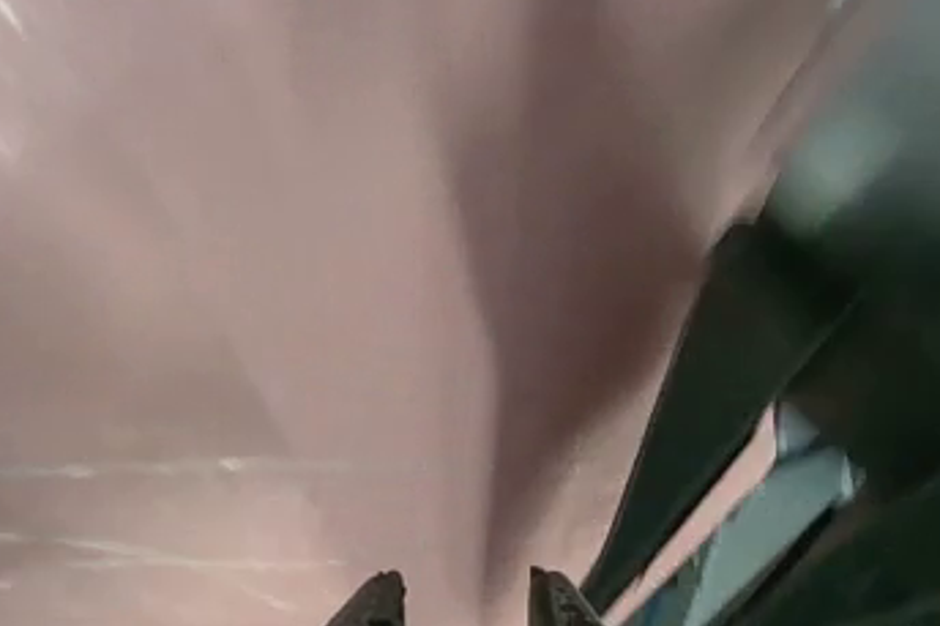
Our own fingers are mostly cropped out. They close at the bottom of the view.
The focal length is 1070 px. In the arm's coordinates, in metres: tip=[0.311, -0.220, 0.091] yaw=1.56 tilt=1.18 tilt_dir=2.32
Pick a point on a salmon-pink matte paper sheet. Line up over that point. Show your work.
Salmon-pink matte paper sheet: at (146, 222)
Spot straight below the gripper: (58, 530)
Offset right in the image ≈ 0.022 m
Offset up in the image ≈ 0.054 m
Image right, in the arm's axes = (cos(yaw), sin(yaw)) = (cos(1.56), sin(1.56)) = (0.011, 1.000)
Image up, in the arm's axes = (-sin(yaw), cos(yaw)) = (-1.000, 0.011)
Move = offset right * image right + offset up * image up = 0.022 * (0.011, 1.000) + 0.054 * (-1.000, 0.011) = (-0.054, 0.023) m
New position = tip + move = (0.311, -0.220) + (-0.054, 0.023) = (0.257, -0.197) m
Distance to move = sqrt((-0.054)^2 + 0.023^2) = 0.059 m
Lined up before the move (within 0.02 m)? 0.059 >= 0.02, so no
